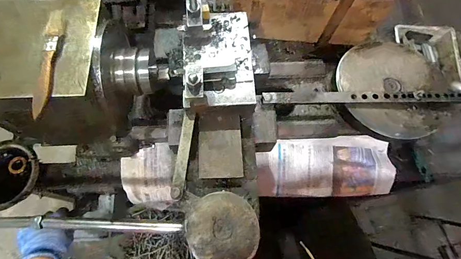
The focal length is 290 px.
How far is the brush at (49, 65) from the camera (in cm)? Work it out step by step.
Opposite edges: (58, 10), (35, 120)
True size parallel to the image plane ≈ 13.8 cm
Apparent size = √((58 − 35)² + (120 − 10)²) = 112 px
Distance = focal length × true size / apparent size = 290 × 13.8 / 112 = 35.7 cm
